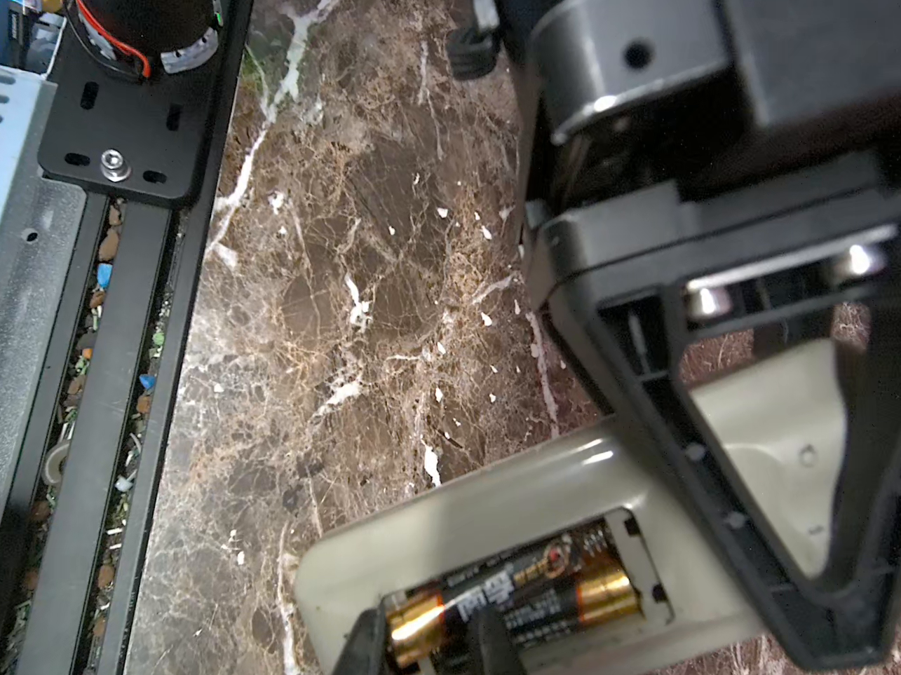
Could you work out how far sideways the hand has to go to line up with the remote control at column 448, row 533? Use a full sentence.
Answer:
To line the gripper up with the remote control at column 448, row 533, it needs to move 0.7 cm to the right.
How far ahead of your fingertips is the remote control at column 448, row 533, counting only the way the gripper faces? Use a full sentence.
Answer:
Measured along the approach axis, the fingertips are short of the remote control at column 448, row 533 by 1.4 cm.
